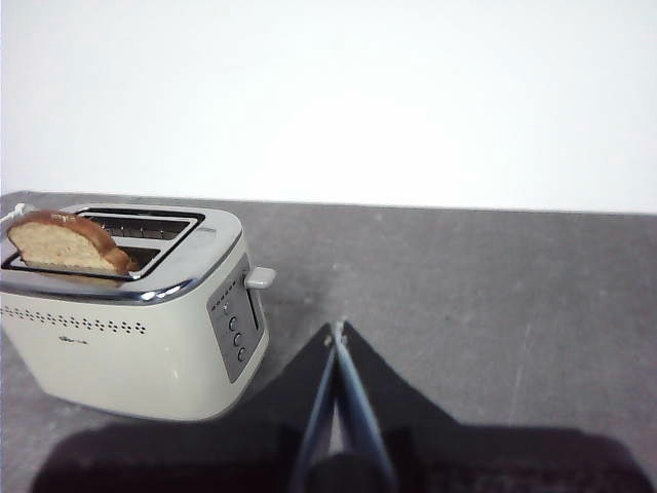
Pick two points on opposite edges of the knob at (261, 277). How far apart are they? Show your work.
Physical size ≈ 2.8 cm
Edge pixels: (245, 277), (274, 277)
Size in pixels = 274 - 245 = 29 px
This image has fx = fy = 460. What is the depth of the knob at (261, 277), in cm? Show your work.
Distance = focal length · physical size / size in pixels = 460 · 2.8 / 29 = 44.4 cm
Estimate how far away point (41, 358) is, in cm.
46.1
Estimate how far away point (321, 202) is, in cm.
87.9
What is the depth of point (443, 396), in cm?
47.8
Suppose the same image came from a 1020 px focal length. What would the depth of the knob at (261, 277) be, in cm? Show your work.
Distance = focal length · physical size / size in pixels = 1020 · 2.8 / 29 = 98.5 cm
